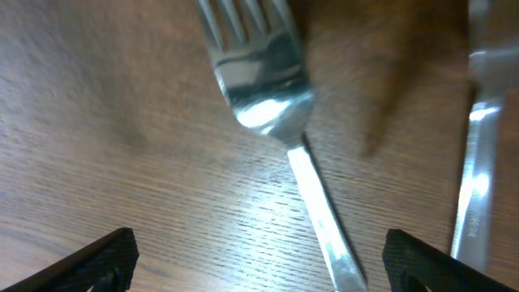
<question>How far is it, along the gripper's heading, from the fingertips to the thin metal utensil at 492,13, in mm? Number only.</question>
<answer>21</answer>
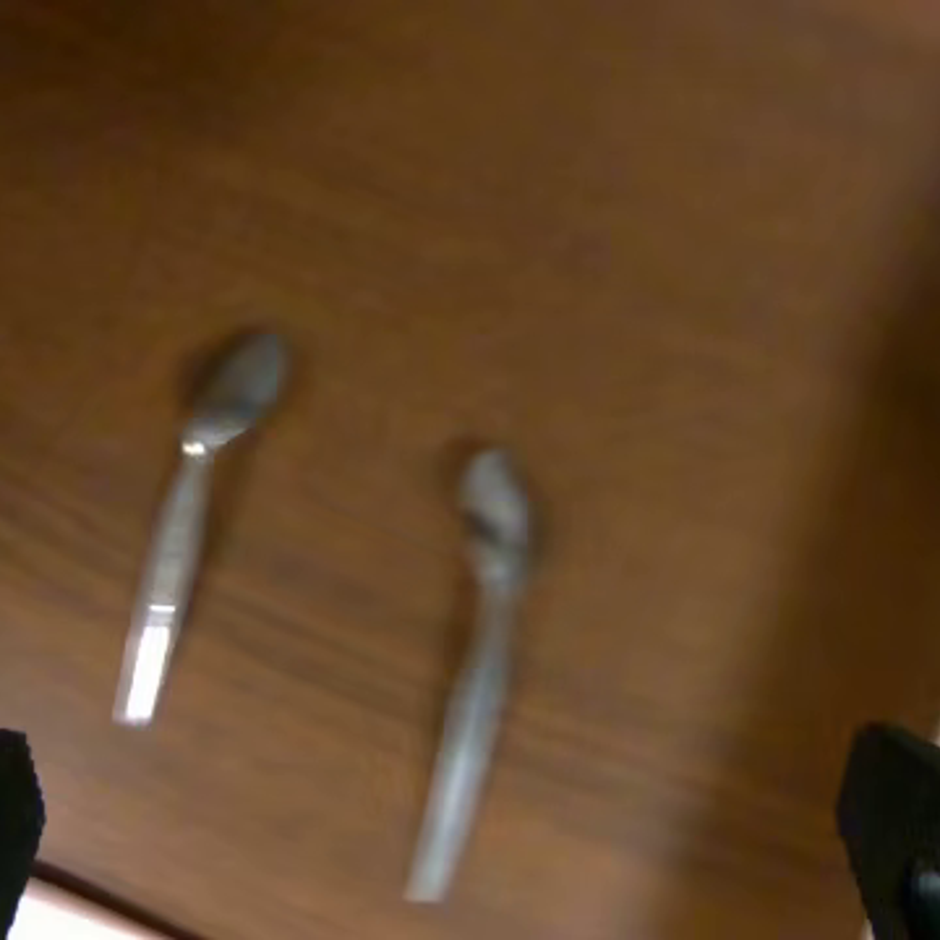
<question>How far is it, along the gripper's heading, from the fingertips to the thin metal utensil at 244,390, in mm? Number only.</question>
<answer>185</answer>
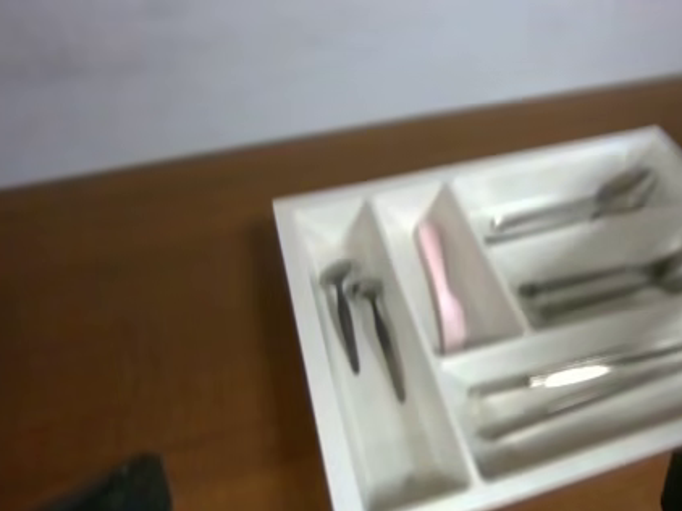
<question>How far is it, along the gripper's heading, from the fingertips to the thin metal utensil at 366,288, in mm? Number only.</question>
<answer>371</answer>
